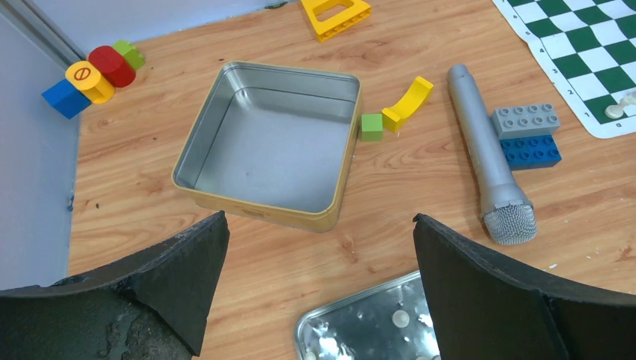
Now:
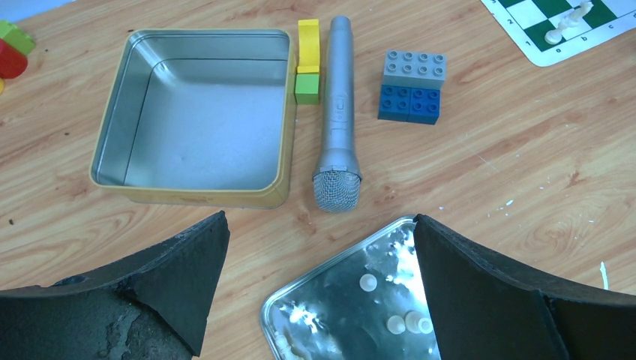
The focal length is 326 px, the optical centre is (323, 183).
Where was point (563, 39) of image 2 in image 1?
[625, 115]
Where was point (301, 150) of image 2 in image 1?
[353, 183]
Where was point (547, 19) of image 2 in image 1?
[609, 94]
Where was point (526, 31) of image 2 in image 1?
[586, 102]
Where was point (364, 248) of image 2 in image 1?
[401, 285]
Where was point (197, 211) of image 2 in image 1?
[252, 223]
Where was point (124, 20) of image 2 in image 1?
[218, 50]
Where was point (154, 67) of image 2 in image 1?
[236, 92]
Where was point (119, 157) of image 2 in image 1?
[195, 165]
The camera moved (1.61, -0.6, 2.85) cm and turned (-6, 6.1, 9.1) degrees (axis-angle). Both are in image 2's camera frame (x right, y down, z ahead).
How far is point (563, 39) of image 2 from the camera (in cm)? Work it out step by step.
Same point in image 1: (625, 115)
Lens distortion: small
With the camera's turn undone = (625, 115) rotated by (6, -6.1, -9.1) degrees = (559, 44)
Shift in y = 44 − 39 = 5 px, too small to triangulate
Depth ≈ 38.6 cm
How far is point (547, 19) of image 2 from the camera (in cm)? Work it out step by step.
Same point in image 1: (609, 94)
Lens distortion: small
With the camera's turn undone = (609, 94) rotated by (6, -6.1, -9.1) degrees = (544, 25)
Shift in y = 25 − 19 = 6 px, too small to triangulate
Depth ≈ 39.7 cm
